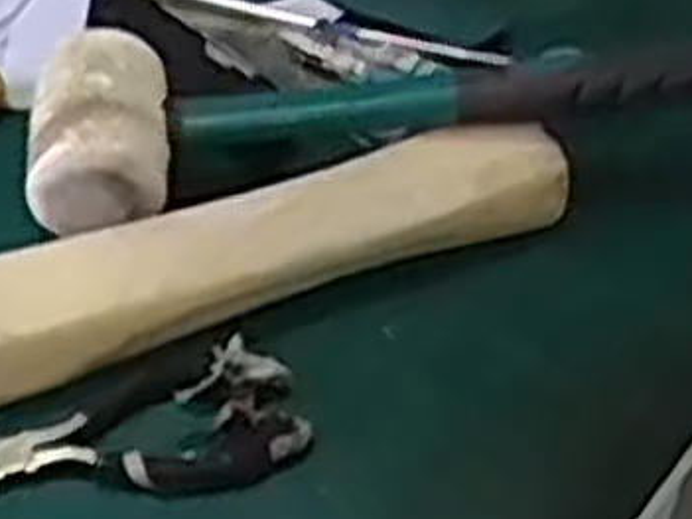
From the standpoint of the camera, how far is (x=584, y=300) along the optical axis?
539 millimetres

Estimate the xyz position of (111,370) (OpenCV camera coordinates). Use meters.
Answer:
(-0.074, 0.035, 0.482)

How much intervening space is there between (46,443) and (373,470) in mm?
101

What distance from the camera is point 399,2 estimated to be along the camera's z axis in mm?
631

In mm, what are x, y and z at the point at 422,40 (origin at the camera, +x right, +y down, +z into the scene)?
(31, -88, 613)

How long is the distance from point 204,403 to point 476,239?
0.12 m

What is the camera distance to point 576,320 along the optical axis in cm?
53.5

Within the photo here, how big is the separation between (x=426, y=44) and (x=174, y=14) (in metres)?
0.10

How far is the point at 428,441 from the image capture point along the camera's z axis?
0.49 meters

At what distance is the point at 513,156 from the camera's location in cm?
53.0

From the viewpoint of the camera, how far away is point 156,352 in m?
0.48

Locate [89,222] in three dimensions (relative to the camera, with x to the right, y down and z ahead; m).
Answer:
(-0.085, -0.012, 0.508)

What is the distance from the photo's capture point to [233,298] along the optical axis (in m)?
0.49

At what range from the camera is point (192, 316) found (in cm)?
48.6

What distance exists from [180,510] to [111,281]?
7.8cm

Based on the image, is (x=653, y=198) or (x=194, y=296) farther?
(x=653, y=198)

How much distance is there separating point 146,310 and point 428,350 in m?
0.10

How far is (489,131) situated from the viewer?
1.738 ft

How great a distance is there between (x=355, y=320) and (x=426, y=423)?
42 millimetres
